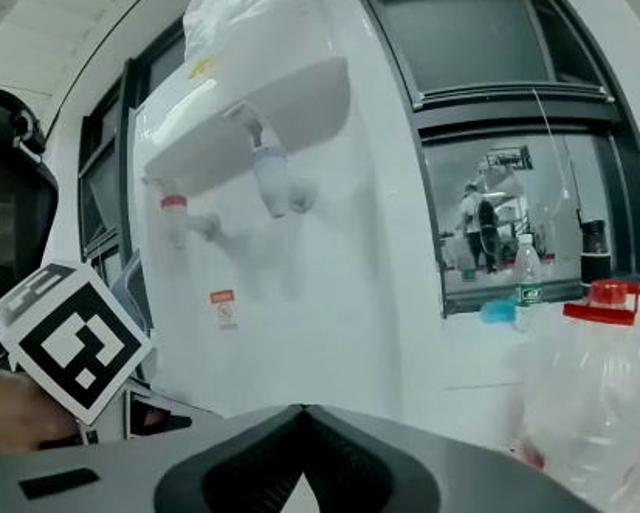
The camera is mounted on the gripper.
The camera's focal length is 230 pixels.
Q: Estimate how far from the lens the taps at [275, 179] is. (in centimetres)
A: ~15.1 cm.
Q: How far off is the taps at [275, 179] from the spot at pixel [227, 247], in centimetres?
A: ~10.4 cm.
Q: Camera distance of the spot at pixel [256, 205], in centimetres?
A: ~21.0 cm.
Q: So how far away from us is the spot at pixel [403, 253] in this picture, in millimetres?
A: ~139 mm.
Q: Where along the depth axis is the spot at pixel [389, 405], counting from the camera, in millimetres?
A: ~164 mm.
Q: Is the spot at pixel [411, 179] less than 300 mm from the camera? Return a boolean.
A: True
